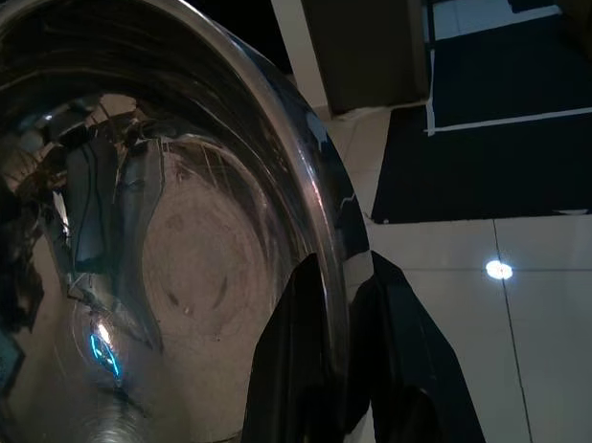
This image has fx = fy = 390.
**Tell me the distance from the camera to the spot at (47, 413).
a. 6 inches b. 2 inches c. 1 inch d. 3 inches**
a

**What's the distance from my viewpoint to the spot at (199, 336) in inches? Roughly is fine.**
5 inches

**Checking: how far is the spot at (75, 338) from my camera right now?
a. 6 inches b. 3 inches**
a

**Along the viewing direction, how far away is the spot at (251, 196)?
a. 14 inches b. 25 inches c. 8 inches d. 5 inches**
d

